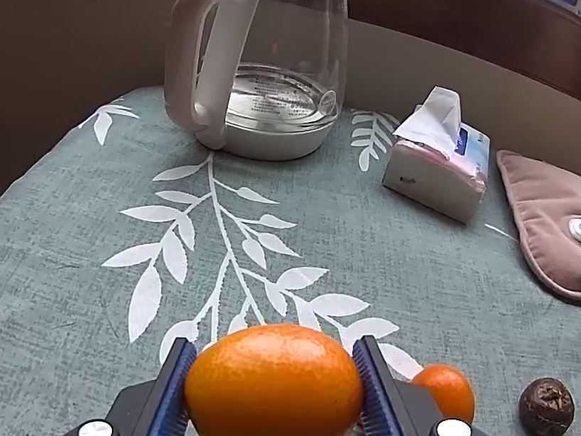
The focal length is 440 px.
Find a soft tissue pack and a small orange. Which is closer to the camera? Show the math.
Soft tissue pack: at (439, 158), depth ≈ 36.1 cm
Small orange: at (272, 394), depth ≈ 9.1 cm
Compare the depths: 9.1 < 36.1
Closer to the camera: small orange
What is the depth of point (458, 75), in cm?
52.2
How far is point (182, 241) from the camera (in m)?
0.282
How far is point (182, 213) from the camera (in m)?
0.302
